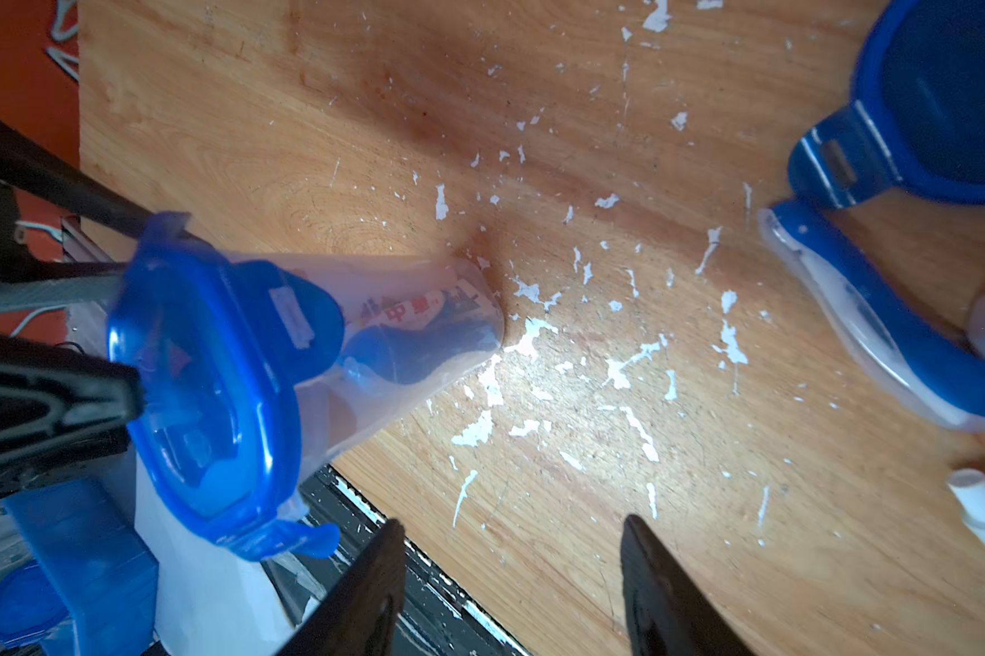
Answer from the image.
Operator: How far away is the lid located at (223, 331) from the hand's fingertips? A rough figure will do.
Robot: 9 centimeters
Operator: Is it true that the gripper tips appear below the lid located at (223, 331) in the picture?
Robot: yes
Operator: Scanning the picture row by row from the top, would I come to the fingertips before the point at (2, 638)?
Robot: yes
